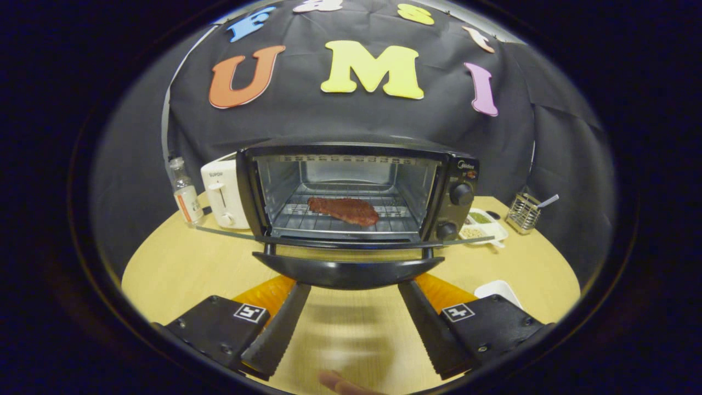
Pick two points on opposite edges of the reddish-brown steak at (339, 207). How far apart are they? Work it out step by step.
Real size ≈ 13.3 cm
Opposite edges: (308, 200), (379, 217)
Apparent size = √((379 − 308)² + (217 − 200)²) = 73 px
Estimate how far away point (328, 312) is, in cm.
18.4
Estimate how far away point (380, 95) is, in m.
0.48
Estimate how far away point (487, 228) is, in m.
0.34
